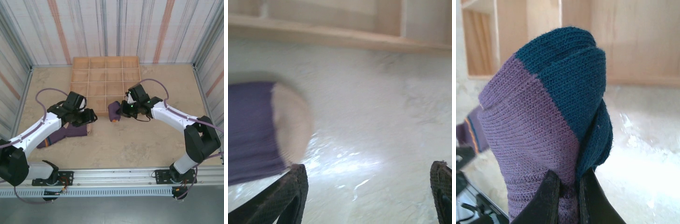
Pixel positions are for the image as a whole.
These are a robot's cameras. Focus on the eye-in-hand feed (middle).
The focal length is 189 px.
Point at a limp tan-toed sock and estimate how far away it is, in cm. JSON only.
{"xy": [247, 127], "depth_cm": 15.9}
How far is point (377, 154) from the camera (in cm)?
23.4
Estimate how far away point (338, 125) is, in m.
0.21
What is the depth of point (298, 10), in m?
0.17
